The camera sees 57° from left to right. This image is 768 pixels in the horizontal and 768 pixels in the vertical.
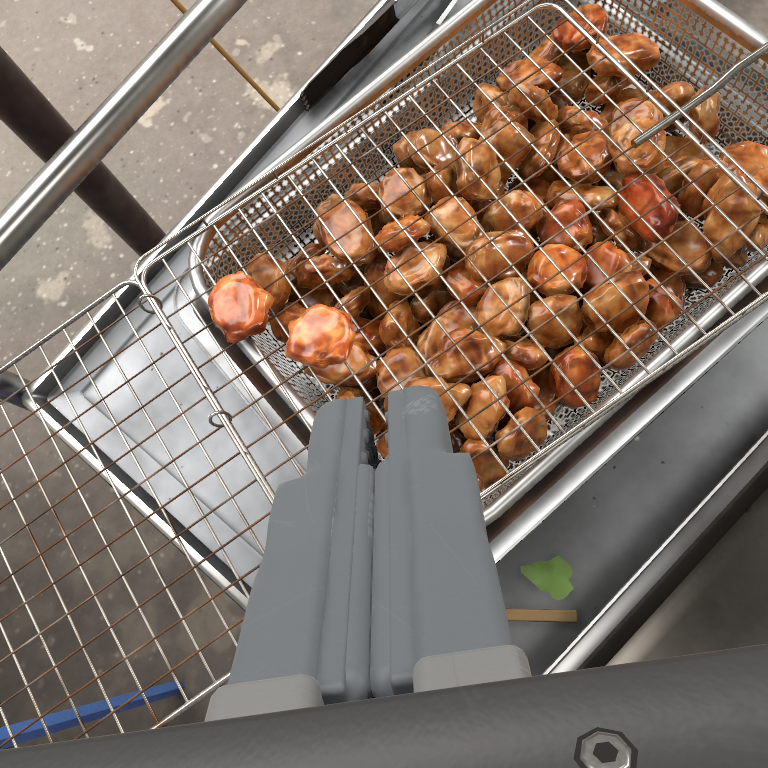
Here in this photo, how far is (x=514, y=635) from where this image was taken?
1.485ft

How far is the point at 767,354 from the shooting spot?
0.481 meters

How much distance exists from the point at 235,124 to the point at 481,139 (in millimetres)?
1308

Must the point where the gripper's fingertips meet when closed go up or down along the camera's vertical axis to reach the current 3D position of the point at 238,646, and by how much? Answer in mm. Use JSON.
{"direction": "down", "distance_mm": 18}

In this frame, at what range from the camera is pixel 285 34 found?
171.4cm

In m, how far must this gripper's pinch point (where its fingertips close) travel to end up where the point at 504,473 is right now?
0.322

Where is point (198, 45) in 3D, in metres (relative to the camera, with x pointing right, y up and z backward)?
(-0.118, 0.216, -0.455)

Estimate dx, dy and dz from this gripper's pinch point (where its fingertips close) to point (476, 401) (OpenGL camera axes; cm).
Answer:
(5.7, 0.3, -29.2)

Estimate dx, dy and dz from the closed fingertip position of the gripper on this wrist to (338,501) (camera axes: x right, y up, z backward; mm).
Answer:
(-8, -5, 40)

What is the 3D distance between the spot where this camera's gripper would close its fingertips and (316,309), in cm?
27.4

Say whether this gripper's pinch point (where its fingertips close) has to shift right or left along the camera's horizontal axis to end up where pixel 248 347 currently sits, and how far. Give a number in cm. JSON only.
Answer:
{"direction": "left", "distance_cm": 8.4}

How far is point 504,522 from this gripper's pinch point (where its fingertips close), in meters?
0.314

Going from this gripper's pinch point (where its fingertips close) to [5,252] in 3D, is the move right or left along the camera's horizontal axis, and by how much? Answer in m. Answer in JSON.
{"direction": "left", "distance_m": 0.228}

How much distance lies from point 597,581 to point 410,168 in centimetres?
30.1

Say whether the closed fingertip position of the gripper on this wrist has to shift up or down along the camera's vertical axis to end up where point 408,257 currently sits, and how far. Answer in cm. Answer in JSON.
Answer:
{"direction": "up", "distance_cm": 9.8}

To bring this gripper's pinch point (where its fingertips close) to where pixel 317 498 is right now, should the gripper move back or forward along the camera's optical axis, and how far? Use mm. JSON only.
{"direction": "back", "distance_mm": 40}

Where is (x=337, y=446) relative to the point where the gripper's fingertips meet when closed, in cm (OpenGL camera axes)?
(-0.9, 0.3, 2.4)

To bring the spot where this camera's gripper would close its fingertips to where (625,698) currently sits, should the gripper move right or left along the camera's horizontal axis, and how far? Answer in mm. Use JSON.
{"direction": "right", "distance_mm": 19}

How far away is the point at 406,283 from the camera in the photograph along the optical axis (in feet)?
1.416

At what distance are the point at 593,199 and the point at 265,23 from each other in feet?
5.005
